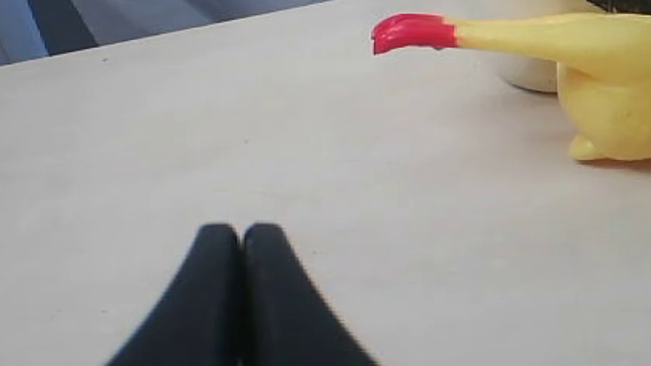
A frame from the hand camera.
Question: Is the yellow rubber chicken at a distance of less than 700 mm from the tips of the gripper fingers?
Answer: yes

